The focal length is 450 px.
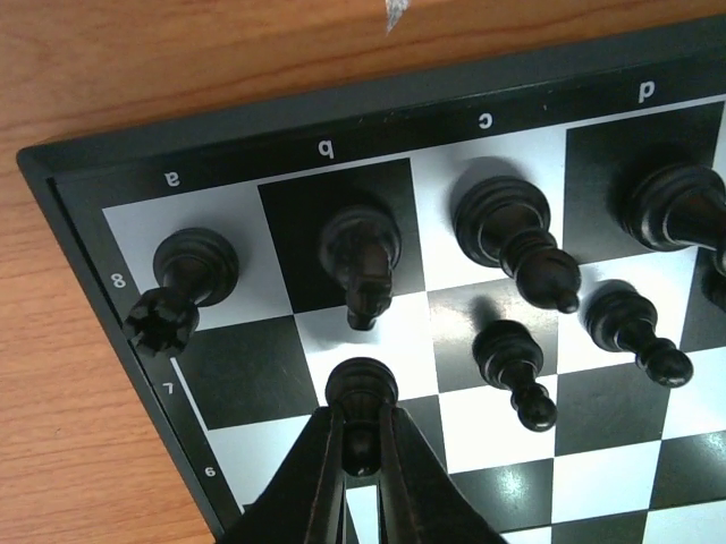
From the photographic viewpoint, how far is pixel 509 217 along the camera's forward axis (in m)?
0.083

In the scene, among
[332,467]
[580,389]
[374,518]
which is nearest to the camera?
[332,467]

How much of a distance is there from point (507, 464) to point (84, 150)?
0.441 feet

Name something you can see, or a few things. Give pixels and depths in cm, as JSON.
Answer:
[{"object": "rook", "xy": [187, 273], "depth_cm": 8.3}, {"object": "knight", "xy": [361, 255], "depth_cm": 7.1}, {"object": "black pawn", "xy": [361, 387], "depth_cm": 9.5}, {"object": "bishop", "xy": [516, 238], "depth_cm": 7.6}]

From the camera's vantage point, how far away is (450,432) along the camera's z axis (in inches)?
4.87

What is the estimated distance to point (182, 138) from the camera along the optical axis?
8.6cm

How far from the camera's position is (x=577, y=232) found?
98 millimetres

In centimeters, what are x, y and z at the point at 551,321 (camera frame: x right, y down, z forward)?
(4.7, 1.2, 10.8)

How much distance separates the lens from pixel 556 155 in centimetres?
9.0

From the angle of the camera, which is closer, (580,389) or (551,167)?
(551,167)

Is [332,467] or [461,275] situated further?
[461,275]

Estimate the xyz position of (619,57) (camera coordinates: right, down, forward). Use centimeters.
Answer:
(4.9, -4.1, 8.2)

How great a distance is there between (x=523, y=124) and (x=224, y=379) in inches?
3.58

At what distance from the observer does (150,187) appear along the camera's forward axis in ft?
0.294

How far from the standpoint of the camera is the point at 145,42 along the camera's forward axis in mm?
92

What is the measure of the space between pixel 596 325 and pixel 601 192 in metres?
0.032

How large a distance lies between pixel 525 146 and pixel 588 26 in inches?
1.27

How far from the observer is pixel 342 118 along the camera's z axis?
0.279 ft
